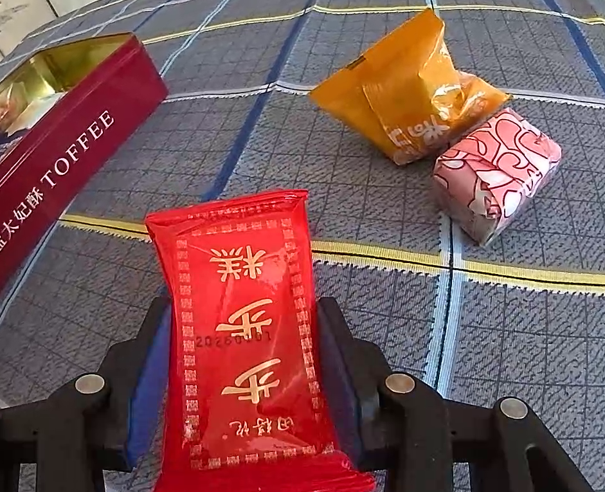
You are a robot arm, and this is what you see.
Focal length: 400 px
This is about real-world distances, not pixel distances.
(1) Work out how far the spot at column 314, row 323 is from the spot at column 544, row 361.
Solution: Around 3.1 inches
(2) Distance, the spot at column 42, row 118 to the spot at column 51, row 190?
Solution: Around 1.7 inches
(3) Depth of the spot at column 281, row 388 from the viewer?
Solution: Around 4.2 inches
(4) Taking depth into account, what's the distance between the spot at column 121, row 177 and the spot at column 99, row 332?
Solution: Around 3.9 inches
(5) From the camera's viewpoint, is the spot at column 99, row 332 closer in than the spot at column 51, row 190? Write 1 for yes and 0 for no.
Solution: 1
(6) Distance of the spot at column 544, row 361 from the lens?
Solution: Around 4.2 inches
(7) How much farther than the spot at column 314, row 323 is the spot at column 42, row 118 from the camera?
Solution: Around 2.2 inches
